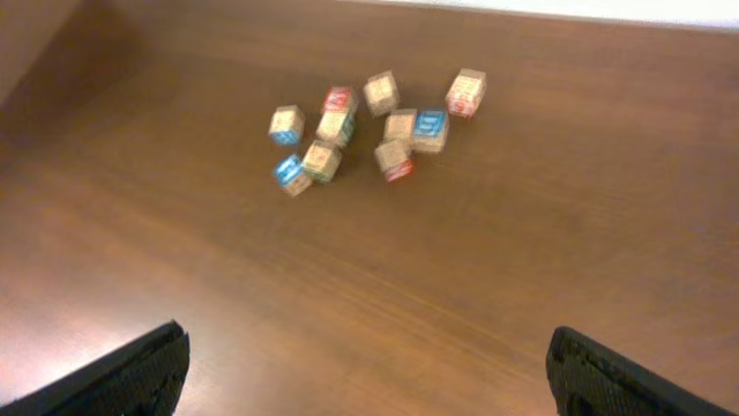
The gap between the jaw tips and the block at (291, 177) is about 0.366 m.
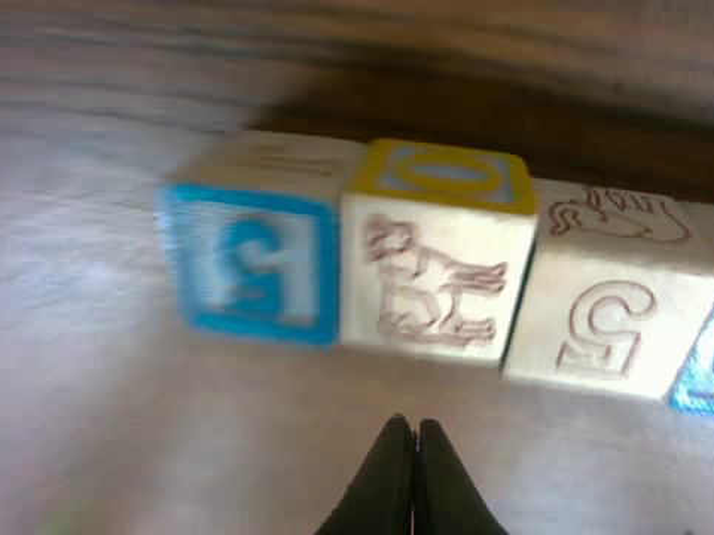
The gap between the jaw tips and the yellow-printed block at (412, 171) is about 0.053 m.
